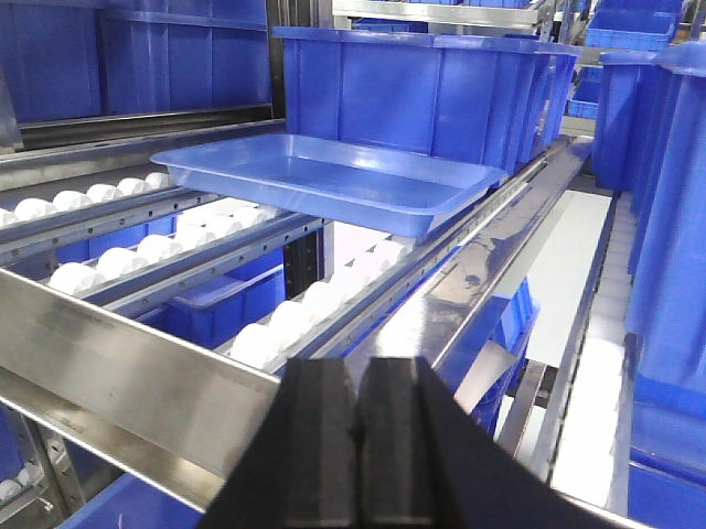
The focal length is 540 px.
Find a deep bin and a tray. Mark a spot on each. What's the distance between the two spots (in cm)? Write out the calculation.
Deep bin: pixel (413, 88), depth ≈ 68.2 cm
Tray: pixel (320, 176), depth ≈ 68.4 cm
Difference in the image plane ≈ 16.0 cm
Depth difference = 68.4 - 68.2 = 0.2 cm
Distance = √(difference in the image plane² + depth difference²) = √(16.0² + 0.2²) = 16.0 cm
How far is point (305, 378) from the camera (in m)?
0.100
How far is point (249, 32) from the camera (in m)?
0.933
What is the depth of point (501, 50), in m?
0.613
